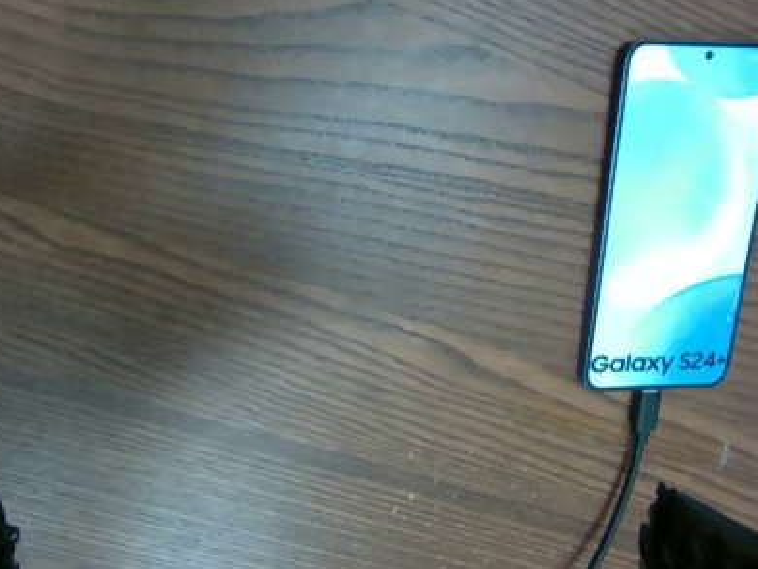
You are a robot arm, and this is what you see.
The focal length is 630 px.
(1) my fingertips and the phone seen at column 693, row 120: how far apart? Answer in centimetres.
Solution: 27.0
